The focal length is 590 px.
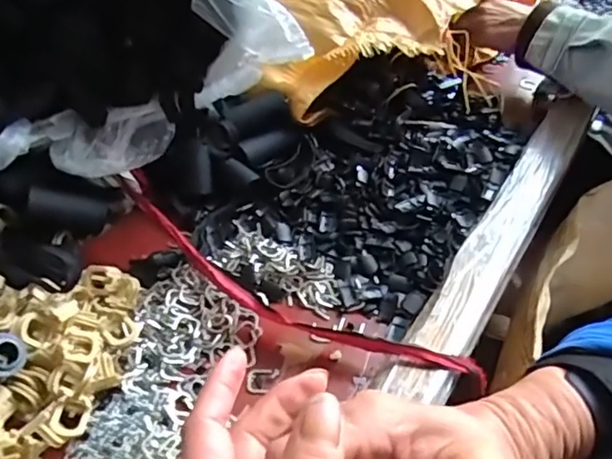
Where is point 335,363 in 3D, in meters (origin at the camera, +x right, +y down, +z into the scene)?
(0.022, 0.100, 0.434)

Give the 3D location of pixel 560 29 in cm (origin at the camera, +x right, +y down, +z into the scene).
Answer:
(28.6, -22.5, 64.6)

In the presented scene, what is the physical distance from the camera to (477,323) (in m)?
0.448

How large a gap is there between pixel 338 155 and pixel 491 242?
0.547ft

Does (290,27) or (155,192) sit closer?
(290,27)

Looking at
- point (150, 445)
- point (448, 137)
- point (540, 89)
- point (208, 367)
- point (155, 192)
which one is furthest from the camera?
point (540, 89)

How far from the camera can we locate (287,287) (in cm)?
47.9

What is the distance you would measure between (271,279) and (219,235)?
6.3cm

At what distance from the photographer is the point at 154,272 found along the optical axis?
1.592 ft

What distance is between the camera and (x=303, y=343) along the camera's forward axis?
447 mm

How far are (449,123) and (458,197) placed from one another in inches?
4.18

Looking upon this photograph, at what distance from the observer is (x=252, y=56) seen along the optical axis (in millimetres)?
481

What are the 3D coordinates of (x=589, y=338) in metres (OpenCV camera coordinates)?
(0.142, 0.054, 0.286)

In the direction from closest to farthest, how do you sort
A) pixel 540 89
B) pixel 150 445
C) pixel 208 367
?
pixel 150 445
pixel 208 367
pixel 540 89

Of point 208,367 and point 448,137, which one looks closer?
point 208,367

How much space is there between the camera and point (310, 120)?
0.591 meters

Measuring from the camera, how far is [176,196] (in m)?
0.541

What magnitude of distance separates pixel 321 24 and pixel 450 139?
178 mm

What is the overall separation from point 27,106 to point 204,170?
0.496 feet

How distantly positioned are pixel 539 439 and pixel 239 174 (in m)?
0.372

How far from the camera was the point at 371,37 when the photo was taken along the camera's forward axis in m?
0.583

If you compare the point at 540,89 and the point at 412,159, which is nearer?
the point at 412,159

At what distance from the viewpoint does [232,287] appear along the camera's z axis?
1.462 feet
